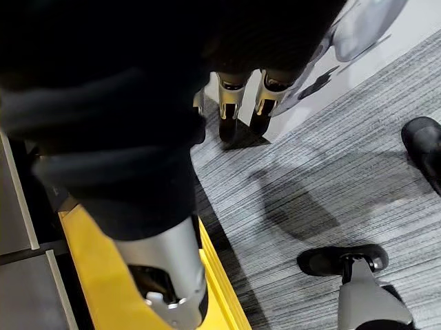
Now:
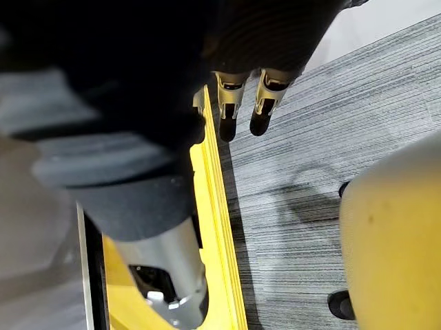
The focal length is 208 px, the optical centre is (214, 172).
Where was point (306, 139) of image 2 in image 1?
[299, 207]
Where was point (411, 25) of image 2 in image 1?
[366, 82]
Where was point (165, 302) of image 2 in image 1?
on the gripper
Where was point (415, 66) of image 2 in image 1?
[383, 120]
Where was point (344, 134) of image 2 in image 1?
[335, 196]
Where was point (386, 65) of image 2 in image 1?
[353, 124]
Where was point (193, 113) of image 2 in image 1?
on the gripper
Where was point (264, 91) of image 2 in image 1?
on the gripper
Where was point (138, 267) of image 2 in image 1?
on the gripper
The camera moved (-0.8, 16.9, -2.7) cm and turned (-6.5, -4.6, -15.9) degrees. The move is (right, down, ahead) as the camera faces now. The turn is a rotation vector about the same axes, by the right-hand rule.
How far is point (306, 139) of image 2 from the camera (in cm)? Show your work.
In image 1: (299, 207)
Lens distortion: small
Without the rotation = (299, 207) rotated by (6.5, 4.6, 15.9) degrees = (307, 209)
Shift in y = 209 − 139 = 70 px
Pixels from centre = 209 − 172 = 37 px
Depth = (focal length × move down − pixels from centre × move ahead) / shift = (208 × 16.9 − 37 × (-2.7)) / 70 = (3515.2 − (-99.9)) / 70 = 3615.1 / 70 = 51.6 cm
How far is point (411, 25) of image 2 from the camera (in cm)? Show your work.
In image 1: (366, 82)
Lens distortion: too large to triangulate
Depth ≈ 42.1 cm
